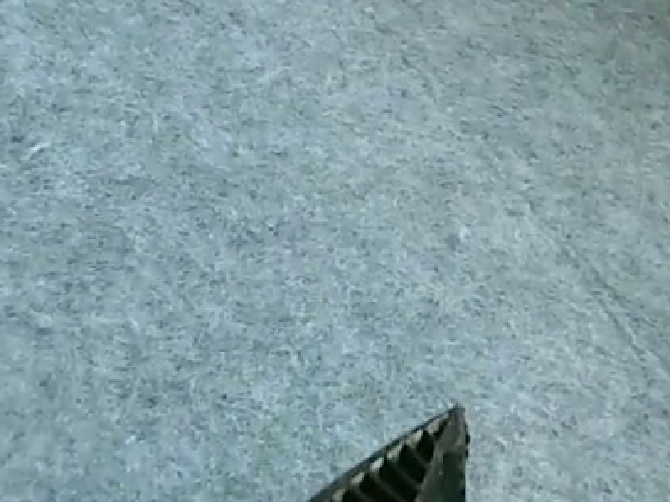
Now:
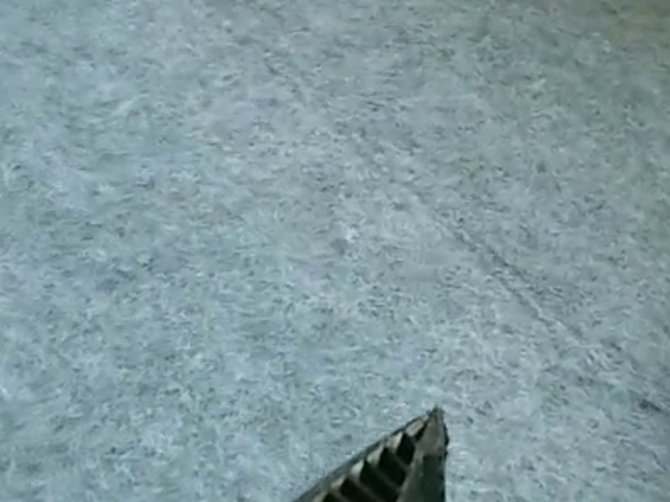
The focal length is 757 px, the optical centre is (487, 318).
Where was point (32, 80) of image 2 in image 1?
[188, 38]
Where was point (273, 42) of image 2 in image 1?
[410, 36]
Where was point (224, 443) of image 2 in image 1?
[325, 411]
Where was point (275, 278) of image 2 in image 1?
[389, 262]
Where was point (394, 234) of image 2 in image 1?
[504, 240]
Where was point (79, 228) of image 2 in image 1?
[217, 184]
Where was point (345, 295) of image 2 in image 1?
[452, 290]
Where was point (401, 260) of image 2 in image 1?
[508, 265]
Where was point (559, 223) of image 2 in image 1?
[662, 254]
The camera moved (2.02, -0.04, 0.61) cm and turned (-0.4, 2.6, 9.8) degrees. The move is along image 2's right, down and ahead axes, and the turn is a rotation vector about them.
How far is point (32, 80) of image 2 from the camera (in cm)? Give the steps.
Match in image 1: (188, 38)
Lens distortion: small
Corrected for the turn = (188, 38) rotated by (0.4, -2.6, -9.8) degrees = (102, 85)
Parallax in x = 102 − 32 = 70 px
Pixels from centre = 102 − 487 = -385 px
Depth = (focal length × move right − pixels from centre × move ahead) ÷ parallax = (757 × 2.02 − (-385) × 0.61) ÷ 70 = (1529.14 − (-234.85)) ÷ 70 = 1763.99 ÷ 70 = 25.2 cm
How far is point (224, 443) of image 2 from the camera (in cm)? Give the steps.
Match in image 1: (325, 411)
Lens distortion: small
Corrected for the turn = (325, 411) rotated by (0.4, -2.6, -9.8) degrees = (307, 436)
Parallax in x = 307 − 224 = 83 px
Pixels from centre = 307 − 487 = -180 px
Depth = (focal length × move right − pixels from centre × move ahead) ÷ parallax = (757 × 2.02 − (-180) × 0.61) ÷ 83 = (1529.14 − (-109.8)) ÷ 83 = 1638.94 ÷ 83 = 19.7 cm
